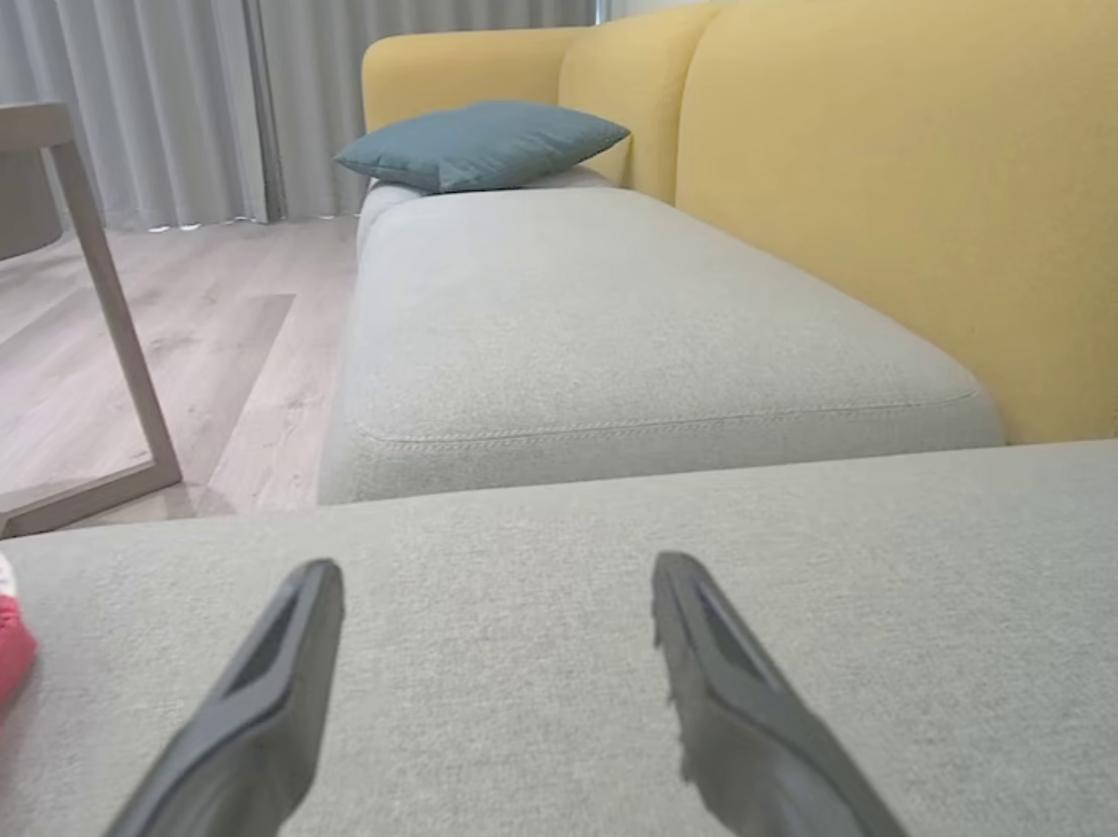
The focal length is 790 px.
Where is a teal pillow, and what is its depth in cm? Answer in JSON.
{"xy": [503, 142], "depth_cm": 158.9}
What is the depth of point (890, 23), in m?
0.834
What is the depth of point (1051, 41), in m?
0.610
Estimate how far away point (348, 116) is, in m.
3.378
